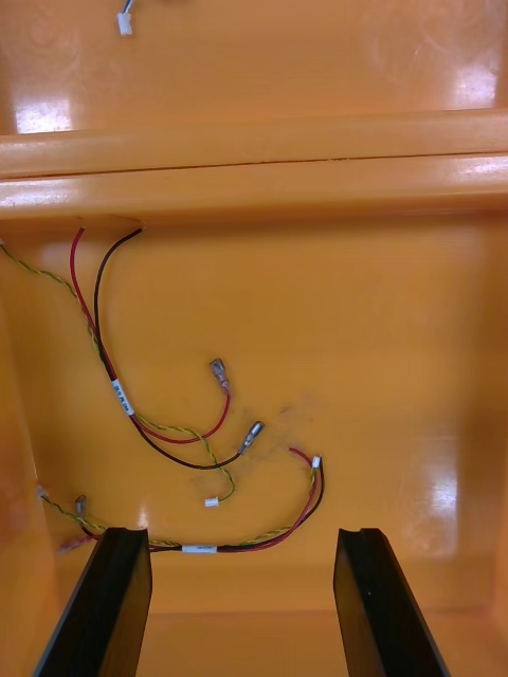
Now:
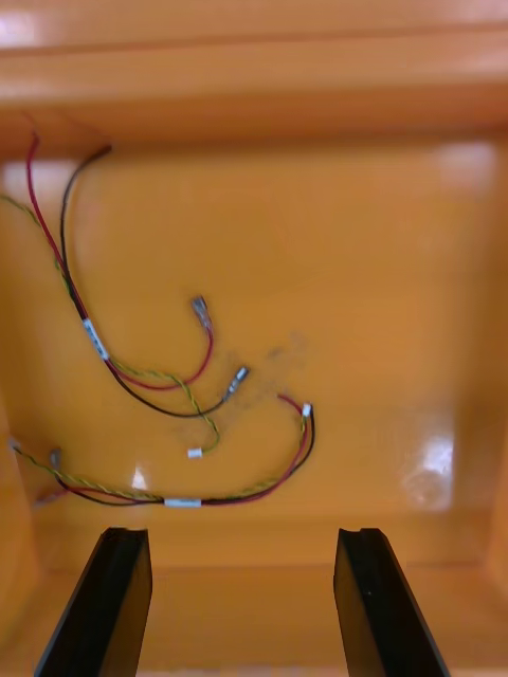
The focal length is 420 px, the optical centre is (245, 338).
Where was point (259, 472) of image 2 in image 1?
[272, 520]
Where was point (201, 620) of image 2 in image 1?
[216, 666]
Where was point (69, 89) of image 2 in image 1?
[117, 201]
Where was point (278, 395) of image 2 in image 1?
[290, 448]
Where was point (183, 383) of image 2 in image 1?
[202, 437]
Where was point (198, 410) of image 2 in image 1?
[215, 462]
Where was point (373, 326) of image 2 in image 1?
[377, 385]
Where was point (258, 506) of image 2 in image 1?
[271, 552]
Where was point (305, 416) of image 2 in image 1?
[315, 467]
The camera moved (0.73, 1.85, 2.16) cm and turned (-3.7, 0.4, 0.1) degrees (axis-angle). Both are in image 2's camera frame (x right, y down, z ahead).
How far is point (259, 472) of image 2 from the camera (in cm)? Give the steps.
Match in image 1: (272, 520)
Lens distortion: small
Without the rotation = (272, 520) rotated by (3.7, -0.4, -0.1) degrees = (269, 489)
Disparity in y = 489 − 472 = 17 px
Pixels from centre = 489 − 338 = 151 px
Depth = (focal length × move down − pixels from centre × move ahead) / disparity = (420 × 1.85 − 151 × 2.16) / 17 = (777 − 326.16) / 17 = 450.84 / 17 = 26.5 cm
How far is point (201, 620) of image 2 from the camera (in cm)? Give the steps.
Match in image 1: (216, 666)
Lens distortion: too large to triangulate
Depth by eye ≈ 25.1 cm
